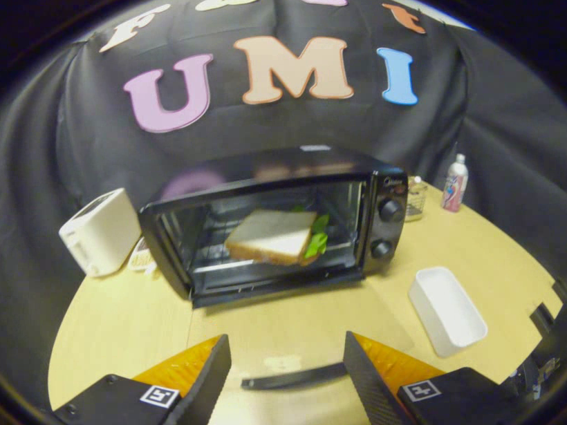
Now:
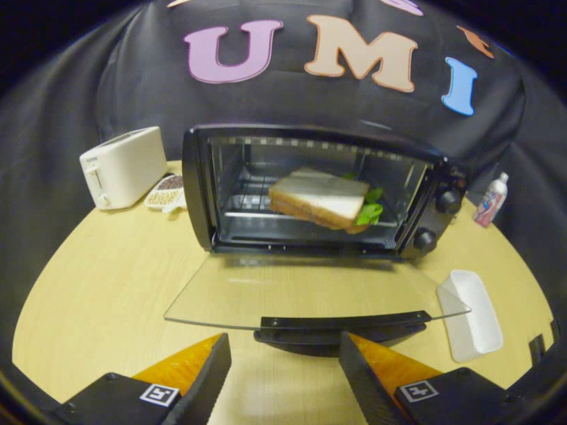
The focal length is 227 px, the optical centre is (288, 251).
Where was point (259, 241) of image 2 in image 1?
[230, 287]
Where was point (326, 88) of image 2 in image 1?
[268, 115]
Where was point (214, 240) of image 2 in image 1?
[191, 295]
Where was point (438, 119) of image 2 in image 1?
[383, 117]
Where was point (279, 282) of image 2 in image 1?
[257, 319]
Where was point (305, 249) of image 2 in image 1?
[272, 286]
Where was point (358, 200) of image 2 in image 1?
[305, 232]
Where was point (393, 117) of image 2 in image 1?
[338, 129]
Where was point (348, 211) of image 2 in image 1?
[295, 247]
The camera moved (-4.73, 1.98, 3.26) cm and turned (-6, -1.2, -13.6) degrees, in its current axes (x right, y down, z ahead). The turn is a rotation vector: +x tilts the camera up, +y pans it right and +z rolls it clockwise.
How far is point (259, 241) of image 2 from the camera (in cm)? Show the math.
Same point in image 1: (230, 287)
Lens distortion: too large to triangulate
Estimated depth ≈ 28.6 cm
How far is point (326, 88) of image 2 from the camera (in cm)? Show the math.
Same point in image 1: (268, 115)
Lens distortion: too large to triangulate
Estimated depth ≈ 49.1 cm
